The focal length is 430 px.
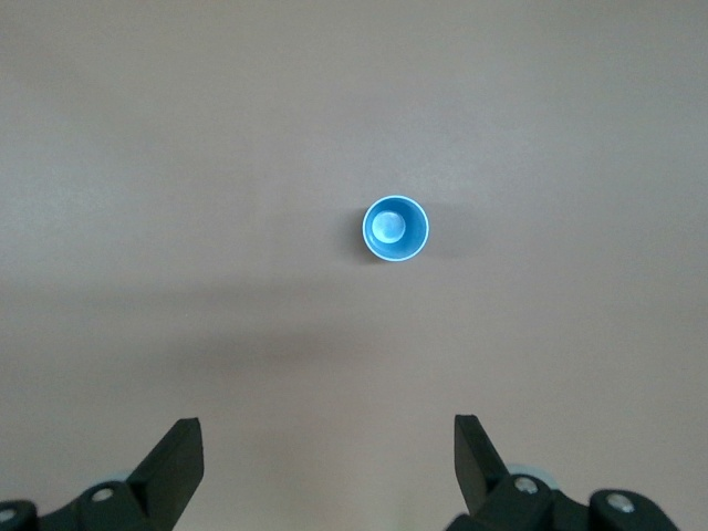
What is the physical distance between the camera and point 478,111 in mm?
596

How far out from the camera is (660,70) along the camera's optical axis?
0.59 meters

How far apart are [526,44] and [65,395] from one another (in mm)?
845

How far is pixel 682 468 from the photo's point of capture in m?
0.66

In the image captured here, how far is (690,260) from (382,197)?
0.46 m

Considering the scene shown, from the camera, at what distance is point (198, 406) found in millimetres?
649

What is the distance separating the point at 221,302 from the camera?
0.63 m

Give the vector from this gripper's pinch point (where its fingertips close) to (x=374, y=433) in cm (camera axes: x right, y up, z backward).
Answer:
(3.8, -19.4, -48.9)

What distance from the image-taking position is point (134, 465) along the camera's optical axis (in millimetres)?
660

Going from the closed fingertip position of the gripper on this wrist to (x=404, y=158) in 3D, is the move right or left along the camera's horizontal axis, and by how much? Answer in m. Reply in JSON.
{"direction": "right", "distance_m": 0.078}

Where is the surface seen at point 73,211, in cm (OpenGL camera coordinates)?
(-41.0, 8.0, -61.5)

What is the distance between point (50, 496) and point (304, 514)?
0.40m

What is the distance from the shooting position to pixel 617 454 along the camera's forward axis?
655 mm

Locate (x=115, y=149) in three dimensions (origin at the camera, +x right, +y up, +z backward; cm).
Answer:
(-34.3, 16.7, -60.4)

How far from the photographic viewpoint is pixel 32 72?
0.59m

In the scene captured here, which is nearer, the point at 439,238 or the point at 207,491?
the point at 439,238

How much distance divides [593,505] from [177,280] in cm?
61.8

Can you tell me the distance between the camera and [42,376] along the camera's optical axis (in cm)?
64.4

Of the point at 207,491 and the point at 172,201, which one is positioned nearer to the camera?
the point at 172,201

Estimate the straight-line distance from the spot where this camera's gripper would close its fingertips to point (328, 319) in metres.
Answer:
0.47

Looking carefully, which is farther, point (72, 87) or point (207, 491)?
point (207, 491)

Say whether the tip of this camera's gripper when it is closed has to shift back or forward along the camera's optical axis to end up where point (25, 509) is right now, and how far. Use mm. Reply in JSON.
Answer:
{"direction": "back", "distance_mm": 66}

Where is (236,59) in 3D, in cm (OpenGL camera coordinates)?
(-16.7, 28.8, -58.9)

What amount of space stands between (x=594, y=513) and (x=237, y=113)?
61.1 centimetres

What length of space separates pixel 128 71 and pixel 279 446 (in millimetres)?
588
